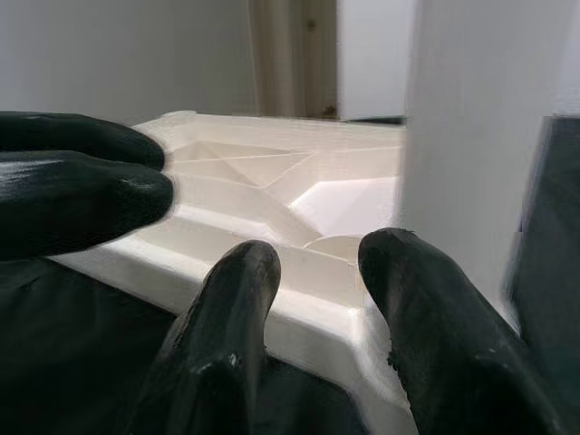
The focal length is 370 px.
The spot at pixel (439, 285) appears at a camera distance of 0.066 m.
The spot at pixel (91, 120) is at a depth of 0.125 m.
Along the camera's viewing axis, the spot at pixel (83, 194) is 0.083 m out.
